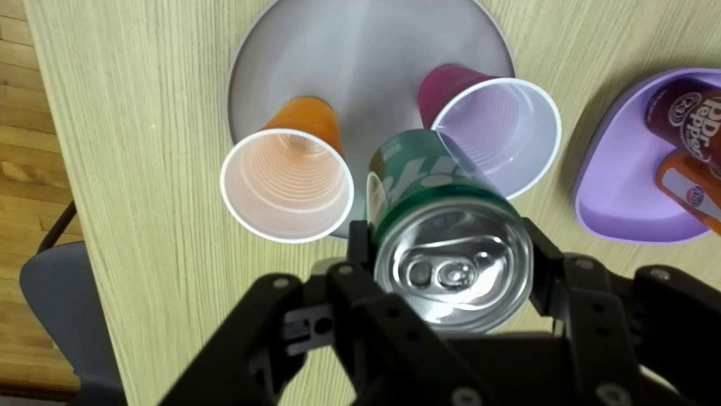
### Of the two, the surface at x=285, y=196 and the surface at x=588, y=192, which is closest to the camera?
The surface at x=285, y=196.

### Give me the range from the camera to the surface at x=396, y=276.
142 mm.

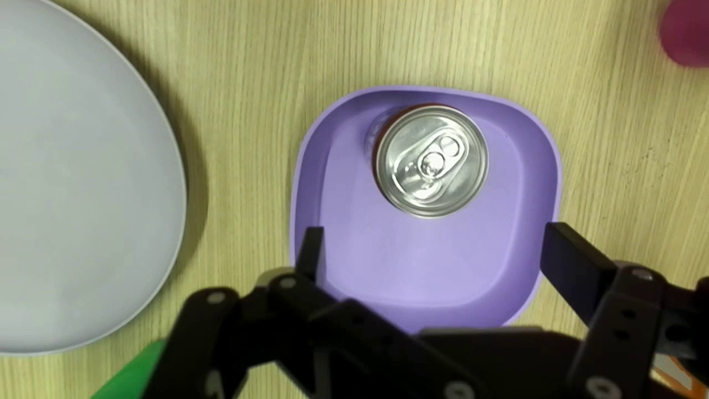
### Give me the range from the camera to the surface at x=234, y=212.
307 mm.

